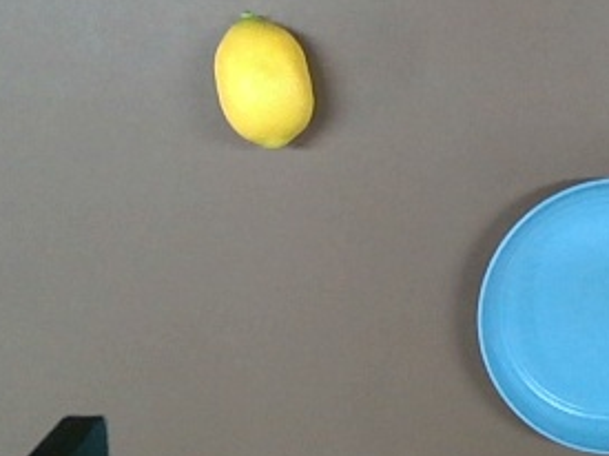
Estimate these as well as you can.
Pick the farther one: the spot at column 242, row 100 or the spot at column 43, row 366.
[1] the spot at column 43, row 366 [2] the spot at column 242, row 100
[1] the spot at column 43, row 366
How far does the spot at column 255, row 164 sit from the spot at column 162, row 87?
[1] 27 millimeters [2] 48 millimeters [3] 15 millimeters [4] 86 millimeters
[4] 86 millimeters
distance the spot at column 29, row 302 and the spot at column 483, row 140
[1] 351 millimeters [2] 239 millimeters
[1] 351 millimeters
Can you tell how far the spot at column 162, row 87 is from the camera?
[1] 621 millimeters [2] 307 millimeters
[1] 621 millimeters
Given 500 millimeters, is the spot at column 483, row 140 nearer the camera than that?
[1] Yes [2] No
[2] No
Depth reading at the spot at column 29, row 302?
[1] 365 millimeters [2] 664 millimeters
[2] 664 millimeters
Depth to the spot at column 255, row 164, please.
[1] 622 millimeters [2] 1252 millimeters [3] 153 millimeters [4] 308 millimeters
[1] 622 millimeters
